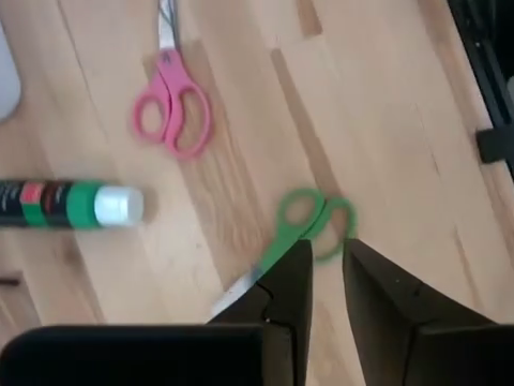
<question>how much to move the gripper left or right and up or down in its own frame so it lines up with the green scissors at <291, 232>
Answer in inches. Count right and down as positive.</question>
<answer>[-0.6, 2.1]</answer>
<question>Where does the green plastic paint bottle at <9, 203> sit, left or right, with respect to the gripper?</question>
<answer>left</answer>
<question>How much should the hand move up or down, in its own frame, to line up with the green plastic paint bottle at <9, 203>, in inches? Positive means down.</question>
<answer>0.9</answer>
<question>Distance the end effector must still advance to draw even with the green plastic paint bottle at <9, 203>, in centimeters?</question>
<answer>10.3</answer>
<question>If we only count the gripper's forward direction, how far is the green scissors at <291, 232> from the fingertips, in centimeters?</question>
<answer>12.9</answer>
